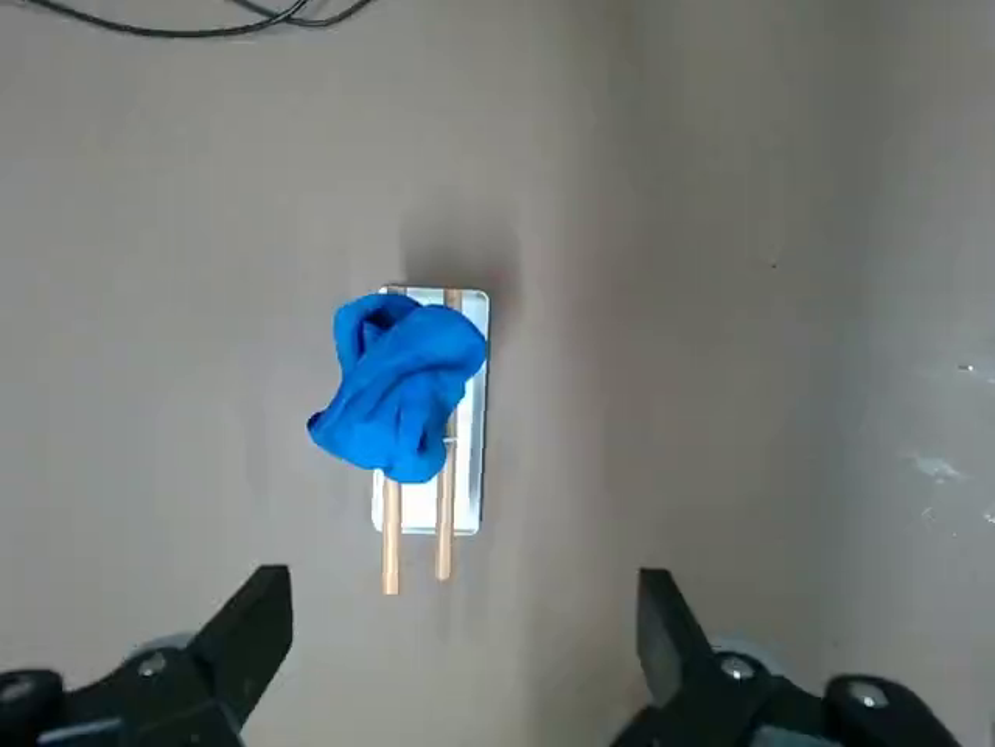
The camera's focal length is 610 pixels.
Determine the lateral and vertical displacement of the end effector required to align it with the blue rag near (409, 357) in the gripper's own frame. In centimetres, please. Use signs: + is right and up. (-5.8, 3.4)
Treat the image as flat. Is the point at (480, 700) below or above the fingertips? below
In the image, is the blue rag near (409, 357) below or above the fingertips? above
